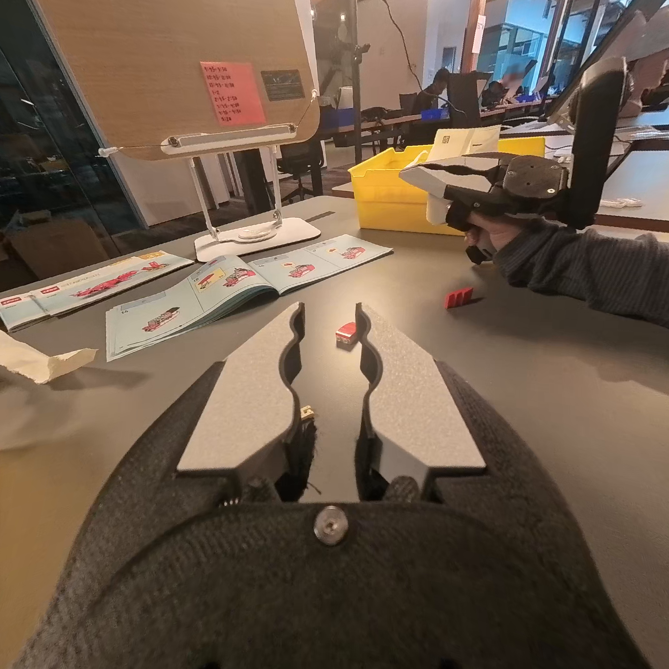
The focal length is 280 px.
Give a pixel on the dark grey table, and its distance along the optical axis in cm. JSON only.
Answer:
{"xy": [551, 397], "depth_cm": 20.1}

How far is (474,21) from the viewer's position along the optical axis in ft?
14.321

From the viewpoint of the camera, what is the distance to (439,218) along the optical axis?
1.079 feet

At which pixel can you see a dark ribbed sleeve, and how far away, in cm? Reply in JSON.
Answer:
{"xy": [579, 275], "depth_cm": 27.4}

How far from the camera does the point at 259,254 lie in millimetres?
477

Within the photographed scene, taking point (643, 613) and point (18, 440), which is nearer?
point (643, 613)

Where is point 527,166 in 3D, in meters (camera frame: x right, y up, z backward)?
(0.195, 0.169, -0.283)

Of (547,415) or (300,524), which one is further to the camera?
(547,415)

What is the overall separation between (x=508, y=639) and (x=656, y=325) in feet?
1.118

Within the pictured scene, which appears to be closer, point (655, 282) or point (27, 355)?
point (655, 282)

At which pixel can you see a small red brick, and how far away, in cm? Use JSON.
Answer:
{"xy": [345, 331], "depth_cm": 26.9}

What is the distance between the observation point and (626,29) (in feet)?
2.171

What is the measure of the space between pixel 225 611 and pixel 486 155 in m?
0.403

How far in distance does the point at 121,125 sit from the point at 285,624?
0.538 metres

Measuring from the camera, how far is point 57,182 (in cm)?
301.4

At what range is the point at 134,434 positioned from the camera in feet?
0.678

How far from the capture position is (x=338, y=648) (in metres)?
0.038

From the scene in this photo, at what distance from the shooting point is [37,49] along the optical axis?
2650mm

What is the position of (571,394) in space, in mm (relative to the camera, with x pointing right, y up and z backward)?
(170, -43, -201)

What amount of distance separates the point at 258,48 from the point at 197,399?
592mm
